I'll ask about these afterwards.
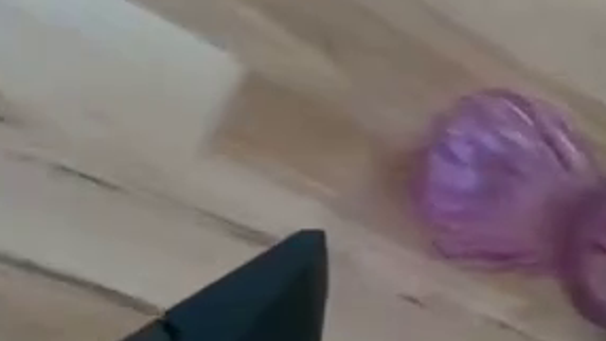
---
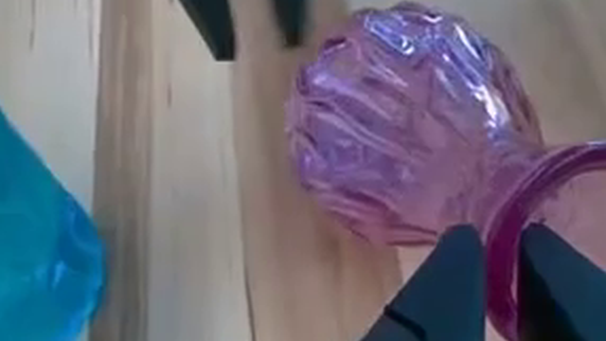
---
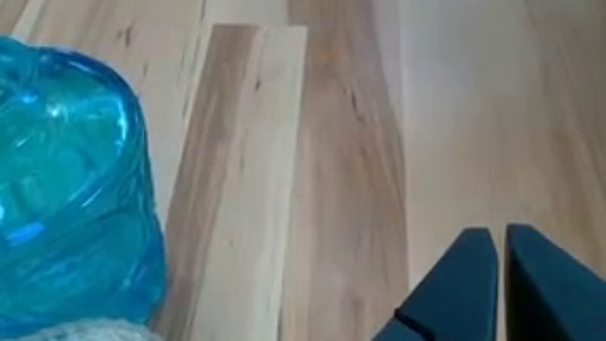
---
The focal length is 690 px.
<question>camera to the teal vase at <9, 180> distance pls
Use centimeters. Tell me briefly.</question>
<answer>Somewhere near 17.8 cm.</answer>
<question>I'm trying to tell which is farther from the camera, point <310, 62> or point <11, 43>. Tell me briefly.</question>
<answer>Point <310, 62>.</answer>
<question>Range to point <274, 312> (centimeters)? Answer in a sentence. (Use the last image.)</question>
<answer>Its depth is about 24.1 cm.</answer>
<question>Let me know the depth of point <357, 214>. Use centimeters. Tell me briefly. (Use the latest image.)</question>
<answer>26.4 cm from the camera.</answer>
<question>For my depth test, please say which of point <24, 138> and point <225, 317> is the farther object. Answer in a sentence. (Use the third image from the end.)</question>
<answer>Point <24, 138> is farther.</answer>
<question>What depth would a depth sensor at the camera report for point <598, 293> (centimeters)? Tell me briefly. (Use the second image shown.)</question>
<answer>About 7.5 cm from the camera.</answer>
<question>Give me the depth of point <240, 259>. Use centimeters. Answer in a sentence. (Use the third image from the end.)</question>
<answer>Its depth is about 25.4 cm.</answer>
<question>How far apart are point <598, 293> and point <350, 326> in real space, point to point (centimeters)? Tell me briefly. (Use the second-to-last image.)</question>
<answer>Straight line: 12.2 cm.</answer>
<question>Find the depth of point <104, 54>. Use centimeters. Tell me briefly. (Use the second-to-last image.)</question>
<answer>Roughly 24.9 cm from the viewpoint.</answer>
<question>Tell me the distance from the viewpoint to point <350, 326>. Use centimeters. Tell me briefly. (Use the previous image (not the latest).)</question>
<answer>19.2 cm or so.</answer>
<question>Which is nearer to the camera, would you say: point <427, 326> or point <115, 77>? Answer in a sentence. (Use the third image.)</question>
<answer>Point <427, 326> sits closer.</answer>
